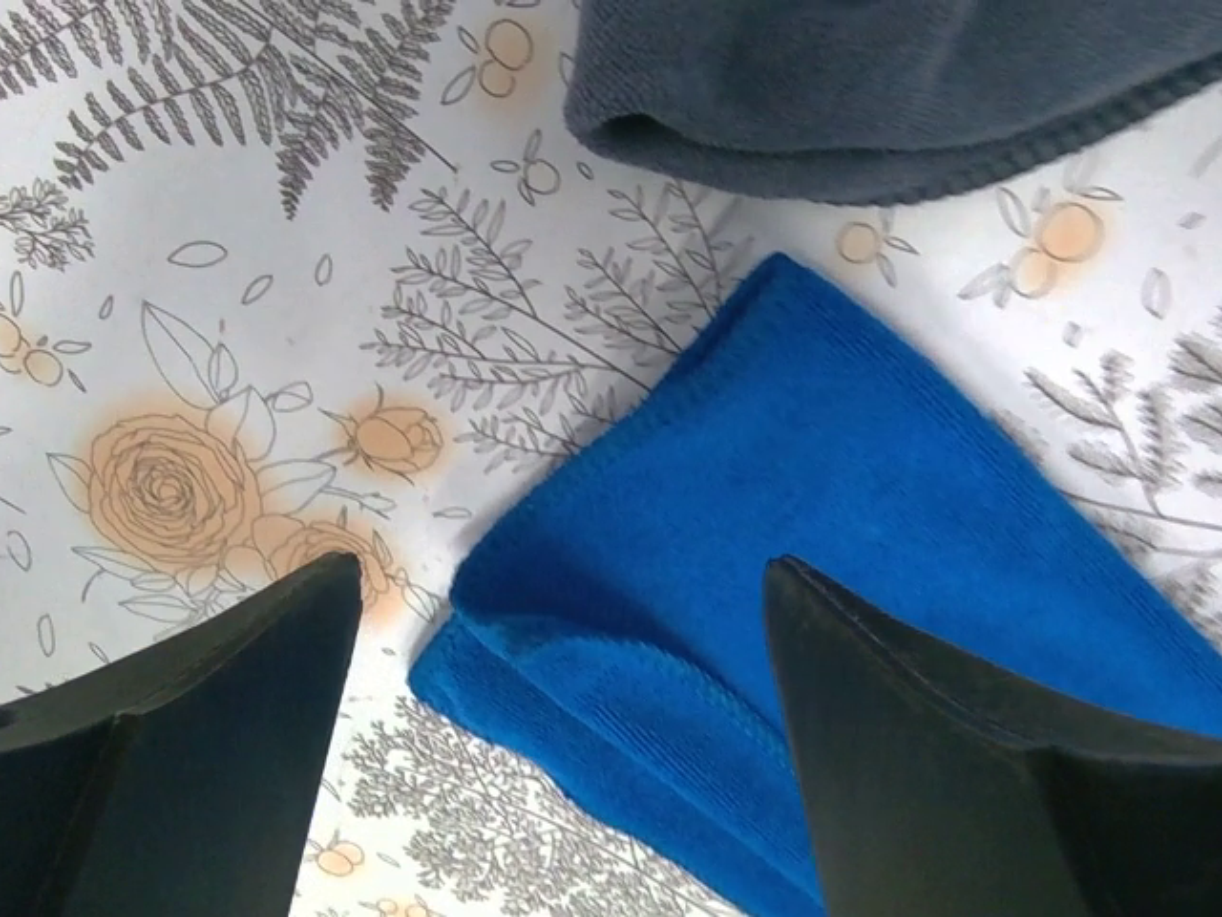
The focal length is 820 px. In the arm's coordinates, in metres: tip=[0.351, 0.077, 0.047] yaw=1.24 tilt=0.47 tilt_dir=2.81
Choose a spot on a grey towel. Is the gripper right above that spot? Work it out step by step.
Grey towel: at (821, 100)
Where the gripper would land: (563, 483)
Error right in the image ≈ 0.042 m
Error up in the image ≈ 0.080 m
Image right, in the arm's axes = (cos(yaw), sin(yaw)) = (cos(1.24), sin(1.24)) = (0.325, 0.946)
Image up, in the arm's axes = (-sin(yaw), cos(yaw)) = (-0.946, 0.325)
Move = error right × image right + error up × image up = 0.042 × (0.325, 0.946) + 0.080 × (-0.946, 0.325) = (-0.062, 0.066) m
New position = tip + move = (0.351, 0.077) + (-0.062, 0.066) = (0.289, 0.143) m
Length of the move = √((-0.062)² + 0.066²) = 0.091 m
Lined up (within 0.02 m)? 0.091 ≥ 0.02, so no
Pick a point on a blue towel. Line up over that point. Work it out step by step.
Blue towel: at (804, 447)
Where the gripper would land: (563, 483)
Error right in the image ≈ 0.054 m
Error up in the image ≈ 0.010 m
Image right, in the arm's axes = (cos(yaw), sin(yaw)) = (cos(1.24), sin(1.24)) = (0.325, 0.946)
Image up, in the arm's axes = (-sin(yaw), cos(yaw)) = (-0.946, 0.325)
Move = error right × image right + error up × image up = 0.054 × (0.325, 0.946) + 0.010 × (-0.946, 0.325) = (0.008, 0.054) m
New position = tip + move = (0.351, 0.077) + (0.008, 0.054) = (0.359, 0.131) m
Length of the move = √(0.008² + 0.054²) = 0.055 m
Lined up to begin with (within 0.02 m)? 0.055 ≥ 0.02, so no
